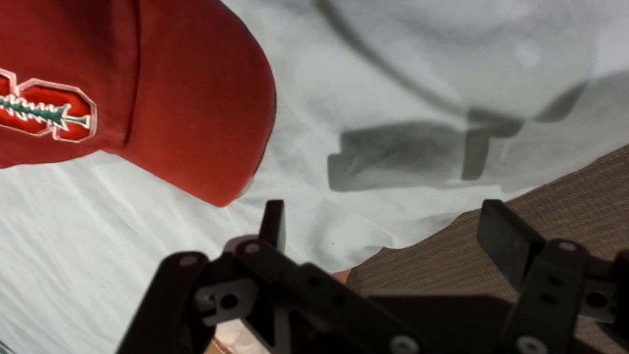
Q1. the spot at (x=571, y=38) vs the red cap at pixel (x=201, y=99), which is further away
A1. red cap at pixel (x=201, y=99)

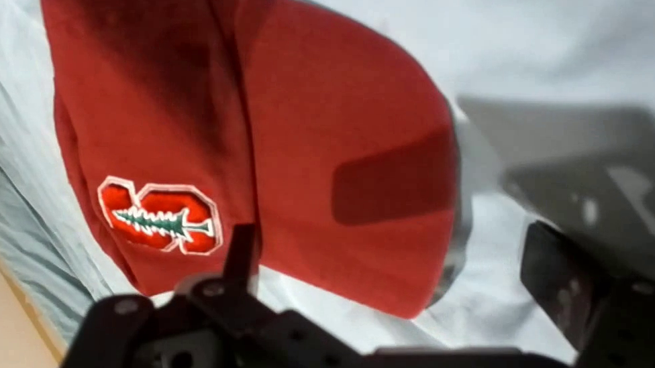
Q2. the spot at (x=266, y=272) vs the red cap at pixel (x=339, y=148), which is further away
A2. spot at (x=266, y=272)

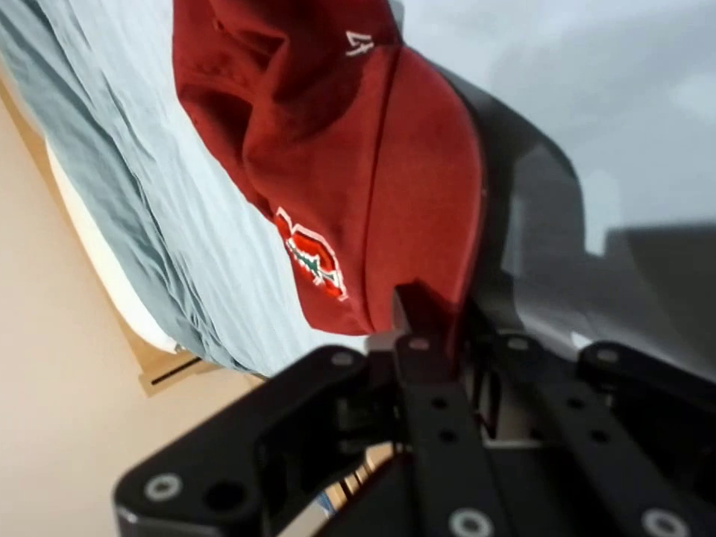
Q3. the spot at (x=368, y=387) vs the red cap at pixel (x=320, y=164), which is further away
A3. red cap at pixel (x=320, y=164)

